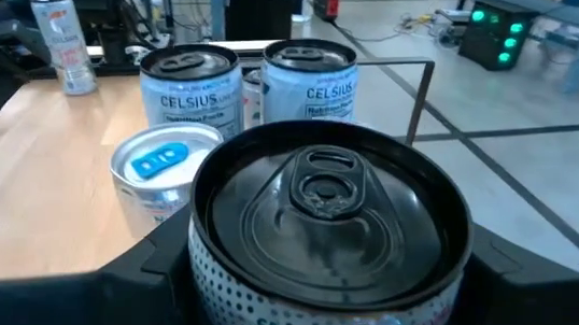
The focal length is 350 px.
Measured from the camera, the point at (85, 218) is 35.7 centimetres away.
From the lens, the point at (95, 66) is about 64.9 centimetres away.
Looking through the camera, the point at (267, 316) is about 6.2 centimetres away.
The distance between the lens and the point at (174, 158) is 15.5 centimetres.
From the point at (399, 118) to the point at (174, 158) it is 231.8 centimetres.
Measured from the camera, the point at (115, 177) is 14.7 centimetres away.
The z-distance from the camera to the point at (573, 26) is 265.6 centimetres.
